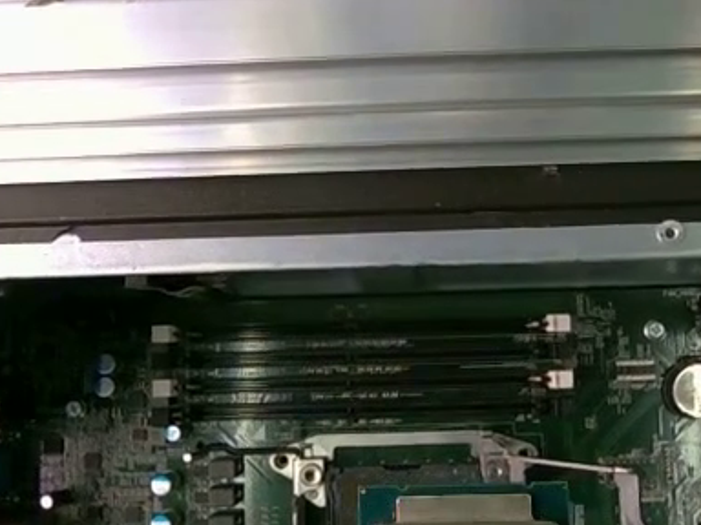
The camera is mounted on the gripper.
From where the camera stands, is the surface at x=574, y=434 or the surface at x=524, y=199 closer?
The surface at x=524, y=199
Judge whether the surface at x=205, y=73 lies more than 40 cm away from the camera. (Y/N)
N
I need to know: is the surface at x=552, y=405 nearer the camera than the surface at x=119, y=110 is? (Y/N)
Y
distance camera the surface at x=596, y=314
Roughly 27.4 cm
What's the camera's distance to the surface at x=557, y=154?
Roughly 30.4 cm
